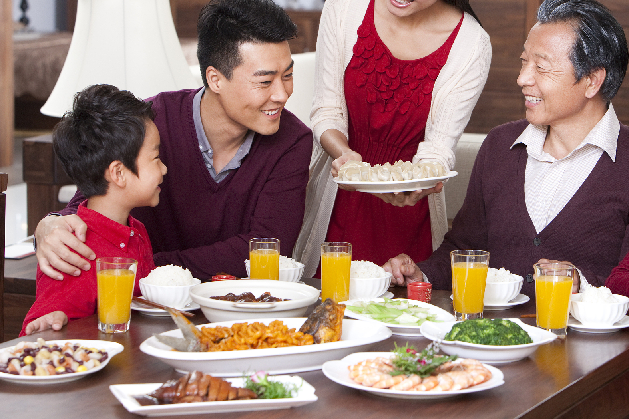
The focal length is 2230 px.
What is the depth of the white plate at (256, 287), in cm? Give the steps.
Endpoints: (192, 300), (319, 292)
Actual size ≈ 23.6 cm
Size in pixels = √((319 − 192)² + (300 − 292)²) = 127 px
Depth = focal length × actual size / size in pixels = 2230 × 23.6 / 127 = 414.4 cm
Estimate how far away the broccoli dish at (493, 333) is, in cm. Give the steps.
Endpoints: (443, 339), (532, 339)
Actual size ≈ 15.5 cm
Size in pixels = 532 − 443 = 89 px
Depth = focal length × actual size / size in pixels = 2230 × 15.5 / 89 = 388.4 cm
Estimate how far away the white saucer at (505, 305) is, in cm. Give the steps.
Endpoints: (484, 309), (528, 296)
Actual size ≈ 8.7 cm
Size in pixels = √((528 − 484)² + (309 − 296)²) = 46 px
Depth = focal length × actual size / size in pixels = 2230 × 8.7 / 46 = 421.8 cm
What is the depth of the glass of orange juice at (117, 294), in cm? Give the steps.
Endpoints: (116, 257), (116, 332)
Actual size ≈ 13.6 cm
Size in pixels = 332 − 257 = 75 px
Depth = focal length × actual size / size in pixels = 2230 × 13.6 / 75 = 404.4 cm
